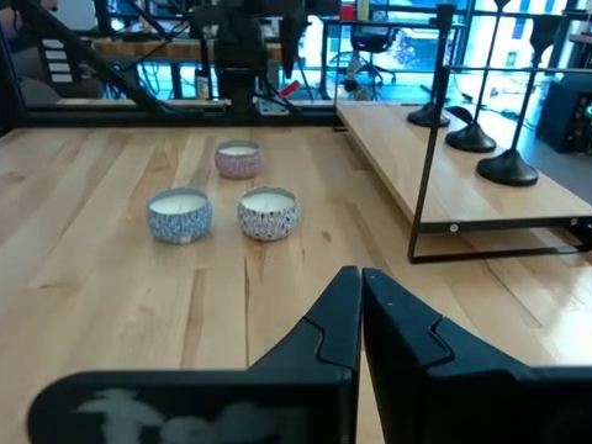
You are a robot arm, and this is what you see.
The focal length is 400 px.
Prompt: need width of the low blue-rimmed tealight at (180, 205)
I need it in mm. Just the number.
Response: 60

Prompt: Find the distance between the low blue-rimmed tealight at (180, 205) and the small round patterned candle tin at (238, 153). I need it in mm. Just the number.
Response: 149

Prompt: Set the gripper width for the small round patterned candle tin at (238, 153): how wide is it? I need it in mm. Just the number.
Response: 62

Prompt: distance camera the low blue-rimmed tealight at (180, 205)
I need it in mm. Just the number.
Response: 405

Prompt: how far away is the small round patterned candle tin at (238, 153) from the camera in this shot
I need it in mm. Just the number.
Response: 530

